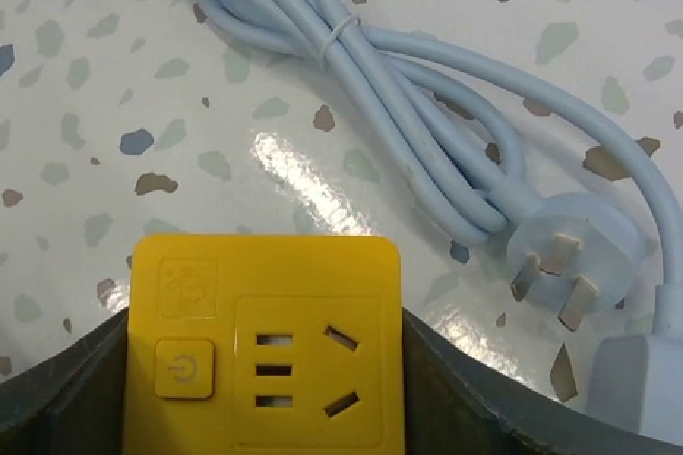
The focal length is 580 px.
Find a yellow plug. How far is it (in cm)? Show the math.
Pixel: (266, 413)
Endpoints: (127, 375), (400, 378)
Span in the image = √((400 - 127)² + (378 - 375)²) = 273 px
Physical span ≈ 5.5 cm
Distance from the camera = focal length · physical span / span in the image = 580 · 5.5 / 273 = 11.7 cm
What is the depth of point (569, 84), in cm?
19.1
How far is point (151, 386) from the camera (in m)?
0.116
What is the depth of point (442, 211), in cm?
17.2
